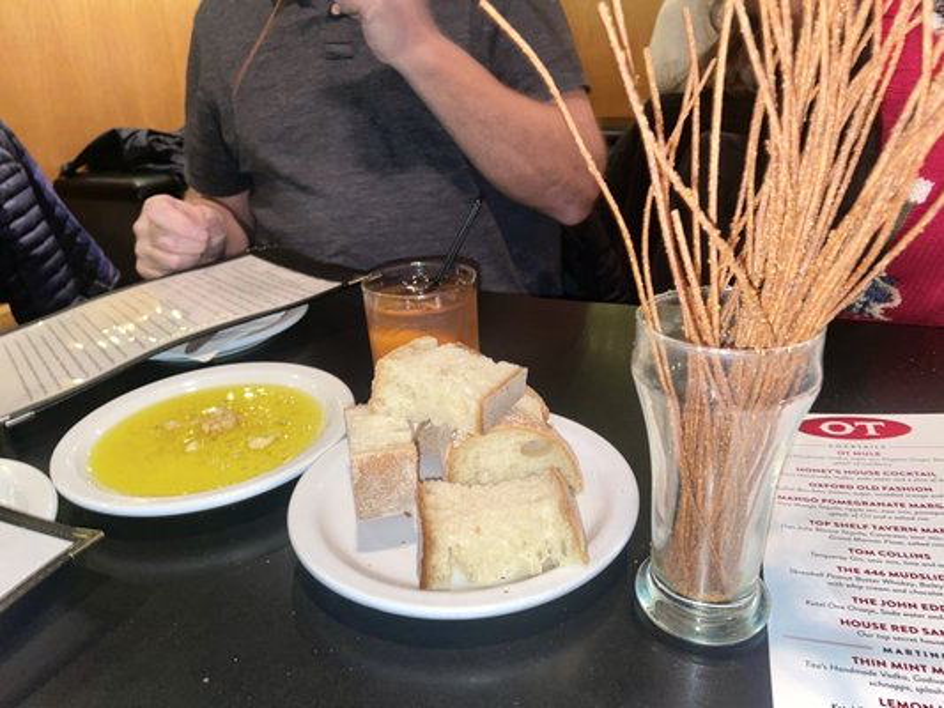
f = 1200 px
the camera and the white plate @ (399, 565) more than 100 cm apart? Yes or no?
no
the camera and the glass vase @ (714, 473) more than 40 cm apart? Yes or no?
yes
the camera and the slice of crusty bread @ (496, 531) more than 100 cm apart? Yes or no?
no
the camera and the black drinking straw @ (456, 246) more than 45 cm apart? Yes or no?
yes
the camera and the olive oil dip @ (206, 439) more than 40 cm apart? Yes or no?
yes
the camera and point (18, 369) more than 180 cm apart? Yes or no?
no
